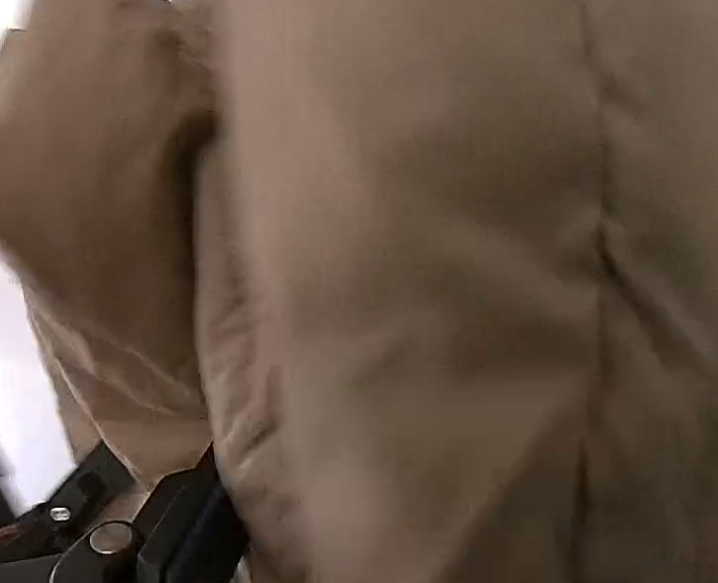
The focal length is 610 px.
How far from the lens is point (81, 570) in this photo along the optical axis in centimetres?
7.6

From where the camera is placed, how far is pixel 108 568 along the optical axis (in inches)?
3.07

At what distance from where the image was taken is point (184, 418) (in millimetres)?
138

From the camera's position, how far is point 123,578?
3.14 inches

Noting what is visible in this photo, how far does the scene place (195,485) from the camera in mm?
99

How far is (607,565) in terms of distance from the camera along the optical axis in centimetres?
7.0

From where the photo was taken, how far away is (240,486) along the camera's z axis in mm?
97

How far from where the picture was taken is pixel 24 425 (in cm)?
146.4

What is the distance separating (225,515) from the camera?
9.6cm
